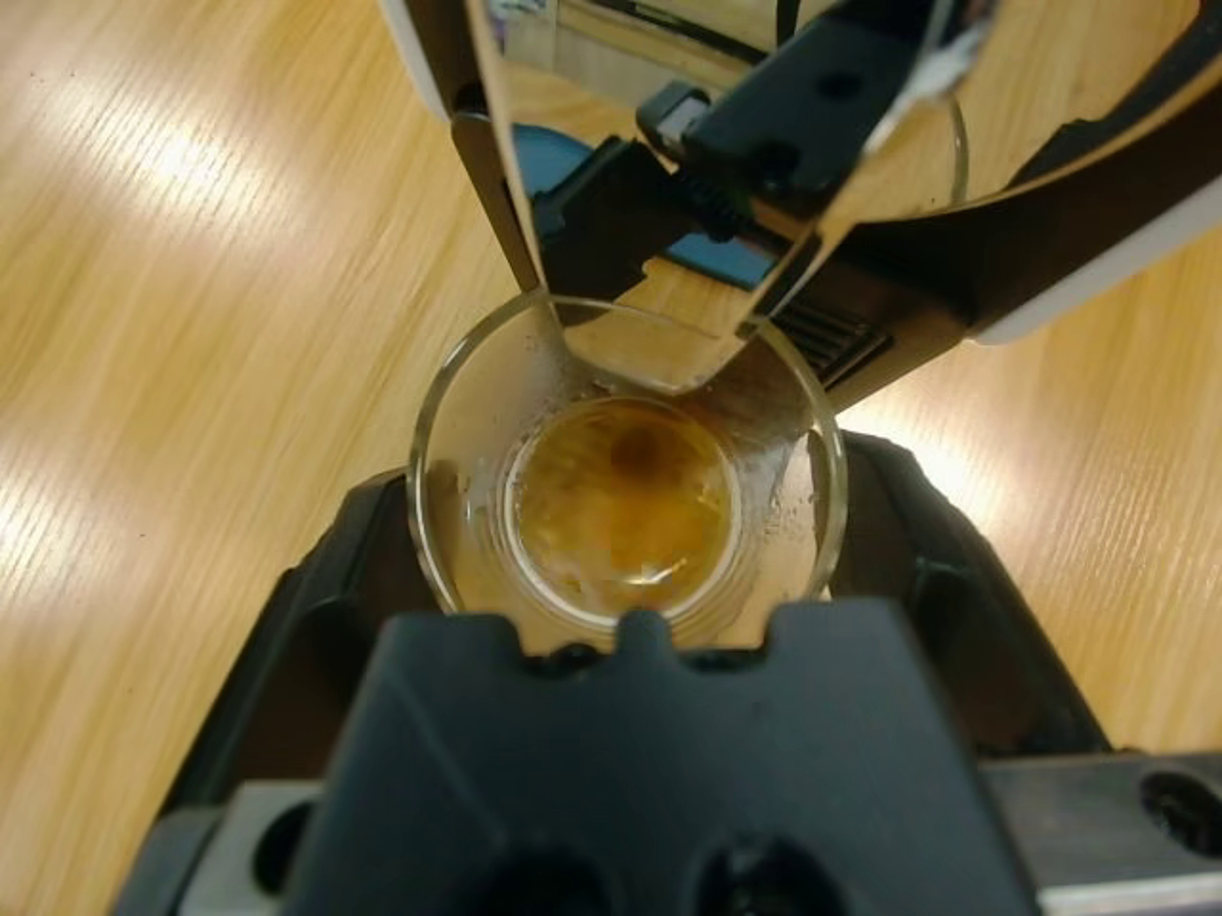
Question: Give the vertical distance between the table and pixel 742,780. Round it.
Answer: 6 inches

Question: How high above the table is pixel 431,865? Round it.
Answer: 6 inches

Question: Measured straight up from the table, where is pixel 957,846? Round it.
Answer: 6 inches

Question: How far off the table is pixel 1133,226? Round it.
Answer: 6 inches

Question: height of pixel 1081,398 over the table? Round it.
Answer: 0 inches

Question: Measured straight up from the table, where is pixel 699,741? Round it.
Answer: 6 inches

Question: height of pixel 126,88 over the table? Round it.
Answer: 0 inches

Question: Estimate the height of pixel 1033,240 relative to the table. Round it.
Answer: 5 inches

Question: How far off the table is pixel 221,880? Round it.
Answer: 6 inches

